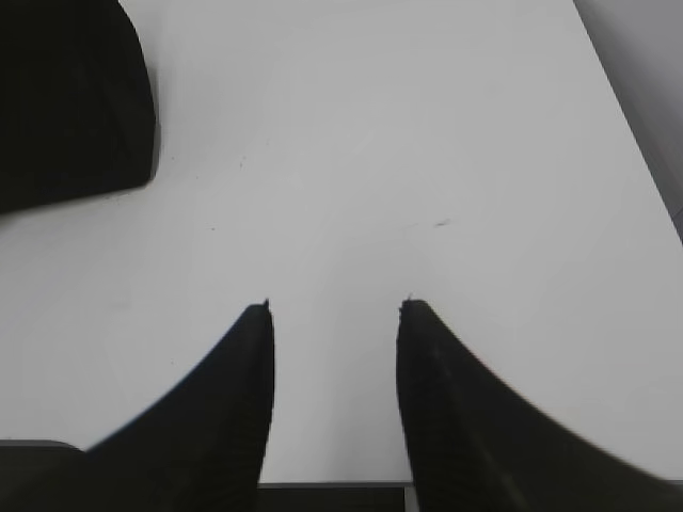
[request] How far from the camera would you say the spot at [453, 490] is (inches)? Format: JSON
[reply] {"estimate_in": 3.0}
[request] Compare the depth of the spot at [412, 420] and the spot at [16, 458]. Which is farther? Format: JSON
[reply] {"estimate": "spot at [16, 458]"}
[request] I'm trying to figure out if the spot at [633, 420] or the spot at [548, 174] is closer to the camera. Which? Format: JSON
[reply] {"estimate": "spot at [633, 420]"}
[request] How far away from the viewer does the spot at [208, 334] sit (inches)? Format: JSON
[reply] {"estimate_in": 13.8}
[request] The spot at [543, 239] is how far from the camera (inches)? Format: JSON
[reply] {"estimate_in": 15.2}
